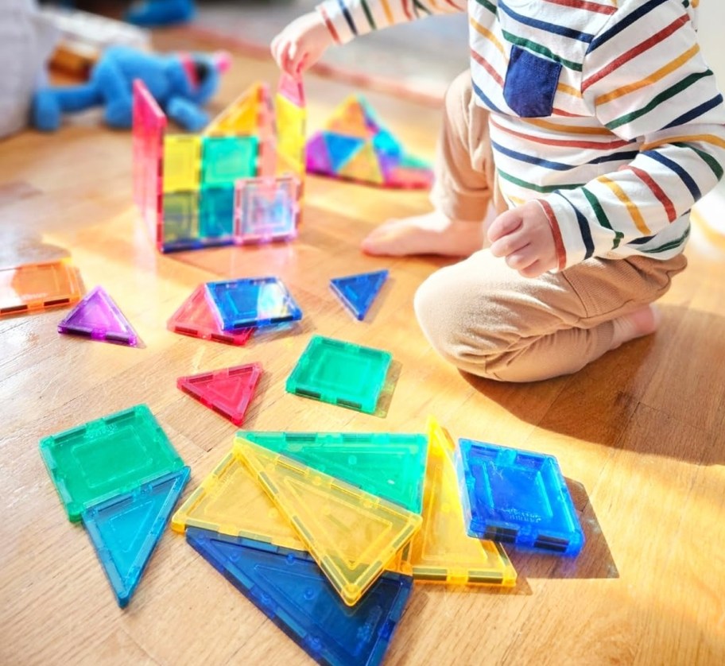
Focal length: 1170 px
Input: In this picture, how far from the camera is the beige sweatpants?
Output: 881 millimeters.
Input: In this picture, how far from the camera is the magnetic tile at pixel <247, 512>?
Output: 773 millimeters.
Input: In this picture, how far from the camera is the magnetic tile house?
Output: 1075 millimeters.
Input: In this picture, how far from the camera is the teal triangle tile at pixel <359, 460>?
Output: 812 millimeters.
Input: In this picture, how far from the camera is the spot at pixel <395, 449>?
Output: 824 millimeters.
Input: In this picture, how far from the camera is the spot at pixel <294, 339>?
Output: 924 millimeters.
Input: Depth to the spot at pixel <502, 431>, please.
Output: 861 millimeters.
